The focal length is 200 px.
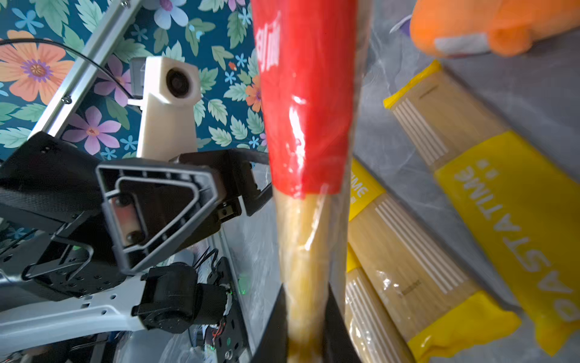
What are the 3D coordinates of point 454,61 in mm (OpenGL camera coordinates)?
(228, 162, -308)

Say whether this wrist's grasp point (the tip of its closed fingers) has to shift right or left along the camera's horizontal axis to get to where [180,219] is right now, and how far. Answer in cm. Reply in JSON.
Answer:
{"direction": "left", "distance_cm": 6.8}

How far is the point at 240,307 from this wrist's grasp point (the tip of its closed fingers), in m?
0.367

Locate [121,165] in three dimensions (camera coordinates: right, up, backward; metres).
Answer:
(-0.103, 0.005, -0.114)

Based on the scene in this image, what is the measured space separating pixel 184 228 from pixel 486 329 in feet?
0.785

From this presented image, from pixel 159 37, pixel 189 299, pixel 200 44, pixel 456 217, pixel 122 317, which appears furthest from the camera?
pixel 200 44

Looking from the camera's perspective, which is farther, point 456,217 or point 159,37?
point 159,37

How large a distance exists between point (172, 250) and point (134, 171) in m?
0.048

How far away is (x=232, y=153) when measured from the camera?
0.199 metres

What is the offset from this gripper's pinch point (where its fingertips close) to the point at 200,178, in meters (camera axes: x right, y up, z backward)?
(-0.053, 0.049, -0.011)

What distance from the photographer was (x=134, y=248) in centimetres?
11.7

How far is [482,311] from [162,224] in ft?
0.843

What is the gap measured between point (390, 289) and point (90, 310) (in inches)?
15.14

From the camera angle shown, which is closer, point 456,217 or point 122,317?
point 456,217

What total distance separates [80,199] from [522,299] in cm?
36.4

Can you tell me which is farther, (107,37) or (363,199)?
(107,37)

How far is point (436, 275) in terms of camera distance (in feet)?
0.650

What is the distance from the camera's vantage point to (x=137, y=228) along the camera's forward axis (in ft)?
0.406

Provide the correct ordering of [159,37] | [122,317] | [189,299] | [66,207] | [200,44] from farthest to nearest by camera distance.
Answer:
[200,44] → [159,37] → [189,299] → [122,317] → [66,207]

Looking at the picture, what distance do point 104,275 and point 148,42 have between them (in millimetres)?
468

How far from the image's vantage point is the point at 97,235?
0.658ft

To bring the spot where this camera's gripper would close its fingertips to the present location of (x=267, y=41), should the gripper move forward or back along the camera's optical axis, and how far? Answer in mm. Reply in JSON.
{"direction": "back", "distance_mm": 39}

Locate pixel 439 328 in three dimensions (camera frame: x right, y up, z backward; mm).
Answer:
(120, -127, -179)

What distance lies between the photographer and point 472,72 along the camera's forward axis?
0.283 m

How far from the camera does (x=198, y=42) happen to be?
0.495 m

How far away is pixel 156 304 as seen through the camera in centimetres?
29.9

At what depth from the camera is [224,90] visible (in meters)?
0.563
